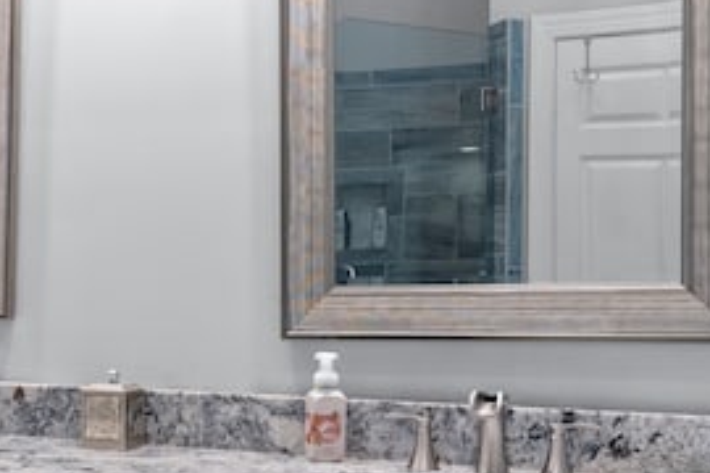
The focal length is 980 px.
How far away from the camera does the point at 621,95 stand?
1.71m

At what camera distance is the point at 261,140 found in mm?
1838

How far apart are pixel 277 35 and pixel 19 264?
677mm

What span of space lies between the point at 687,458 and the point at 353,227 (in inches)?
25.7

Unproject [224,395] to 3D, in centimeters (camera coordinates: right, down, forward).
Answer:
(-24, 29, 178)

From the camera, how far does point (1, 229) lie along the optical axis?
1885mm

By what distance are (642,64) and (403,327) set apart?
57 centimetres

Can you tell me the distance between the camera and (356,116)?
1.80 m

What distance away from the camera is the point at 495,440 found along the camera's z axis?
162 cm

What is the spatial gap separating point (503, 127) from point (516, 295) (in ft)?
0.92

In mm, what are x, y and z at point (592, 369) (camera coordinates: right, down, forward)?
(385, 223, 1710)

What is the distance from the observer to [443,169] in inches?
68.9

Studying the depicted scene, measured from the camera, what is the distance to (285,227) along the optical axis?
1793mm

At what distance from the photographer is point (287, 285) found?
5.86 feet

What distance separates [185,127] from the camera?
187 centimetres

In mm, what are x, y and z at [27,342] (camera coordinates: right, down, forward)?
(-657, 213, 1898)

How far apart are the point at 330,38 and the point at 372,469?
0.76 m

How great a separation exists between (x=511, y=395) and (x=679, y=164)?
45 cm
